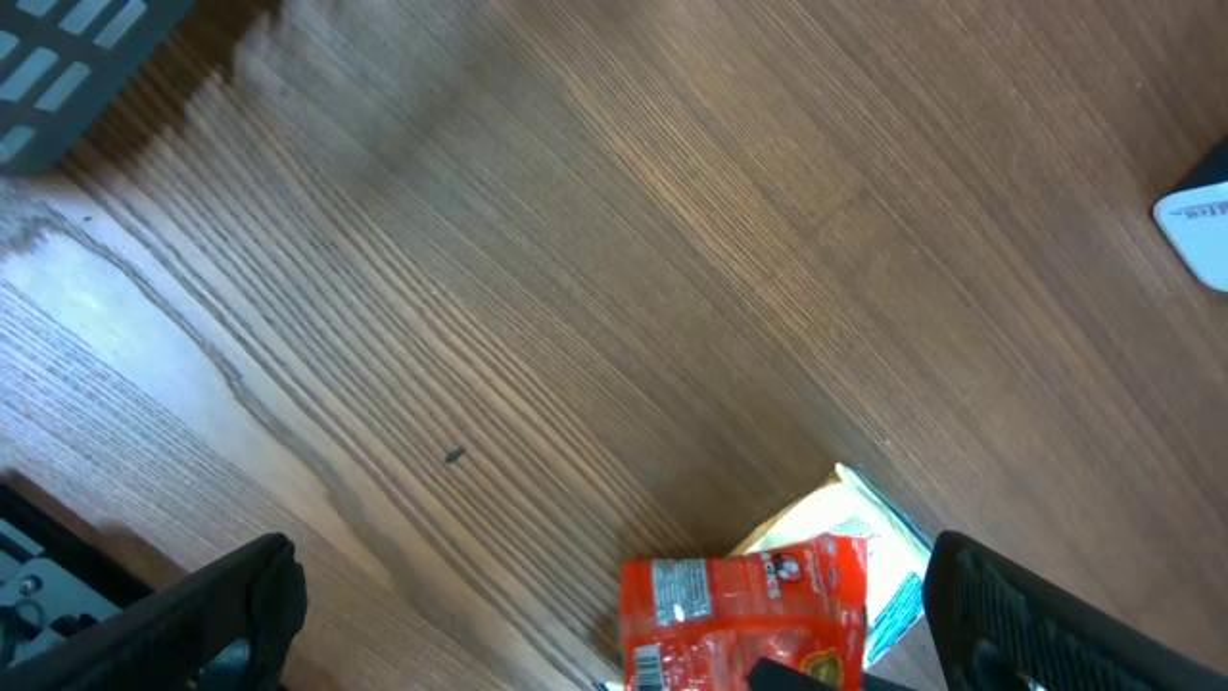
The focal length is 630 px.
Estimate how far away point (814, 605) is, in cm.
35.0
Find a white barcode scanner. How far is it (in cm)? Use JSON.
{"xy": [1192, 212], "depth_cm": 38.2}
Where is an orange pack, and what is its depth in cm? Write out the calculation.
Location: (718, 613)
Opposite edges: (620, 613), (862, 613)
Span in pixels = 862 - 620 = 242 px
Physical span ≈ 13.8 cm
Depth = focal length · physical span / span in pixels = 630 · 13.8 / 242 = 35.9 cm
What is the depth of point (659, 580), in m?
0.357
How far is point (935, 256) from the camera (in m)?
0.388
